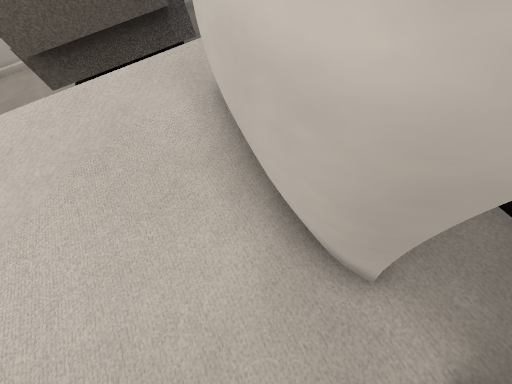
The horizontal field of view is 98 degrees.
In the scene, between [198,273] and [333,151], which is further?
[198,273]

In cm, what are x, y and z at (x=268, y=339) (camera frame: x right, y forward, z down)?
(1.5, 27.0, 17.9)

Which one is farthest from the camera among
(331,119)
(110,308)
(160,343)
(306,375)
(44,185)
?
(44,185)

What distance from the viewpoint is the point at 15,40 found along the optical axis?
0.974m

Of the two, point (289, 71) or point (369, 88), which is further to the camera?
point (289, 71)

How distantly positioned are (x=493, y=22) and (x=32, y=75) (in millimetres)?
3300

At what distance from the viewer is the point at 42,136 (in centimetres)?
57.3

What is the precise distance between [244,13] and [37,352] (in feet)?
1.611

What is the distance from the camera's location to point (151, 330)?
29.7 centimetres

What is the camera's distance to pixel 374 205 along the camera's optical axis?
0.154m

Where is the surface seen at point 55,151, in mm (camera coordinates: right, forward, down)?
(-478, 531, -97)

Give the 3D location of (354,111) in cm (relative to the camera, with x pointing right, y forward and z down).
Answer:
(5.6, 12.7, -4.6)

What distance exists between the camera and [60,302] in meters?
0.337

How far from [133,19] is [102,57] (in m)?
0.263

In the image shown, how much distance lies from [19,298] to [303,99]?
507 mm

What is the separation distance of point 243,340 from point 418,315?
209mm

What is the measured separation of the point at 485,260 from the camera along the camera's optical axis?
10.88 inches

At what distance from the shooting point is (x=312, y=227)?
27.2 cm

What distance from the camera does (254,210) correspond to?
364 mm

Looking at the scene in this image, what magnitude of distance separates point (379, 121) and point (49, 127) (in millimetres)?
783

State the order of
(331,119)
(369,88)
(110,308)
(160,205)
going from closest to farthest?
(369,88)
(331,119)
(110,308)
(160,205)

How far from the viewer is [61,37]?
102.2 cm

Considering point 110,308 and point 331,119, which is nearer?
point 331,119
